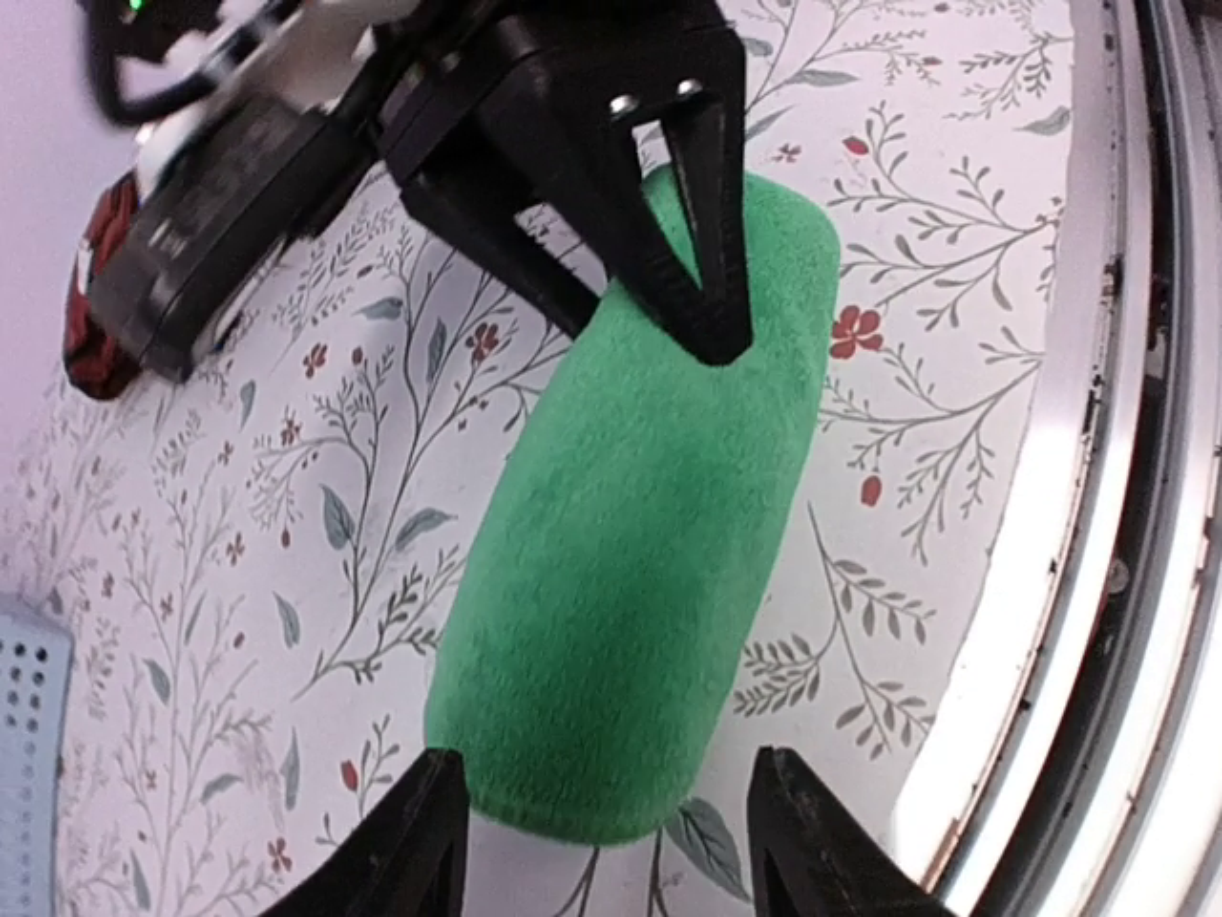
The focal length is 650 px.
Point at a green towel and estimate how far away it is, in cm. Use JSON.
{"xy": [625, 549], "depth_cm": 12.4}
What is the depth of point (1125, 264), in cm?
16.2
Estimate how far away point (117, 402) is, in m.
0.365
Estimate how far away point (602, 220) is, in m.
0.125
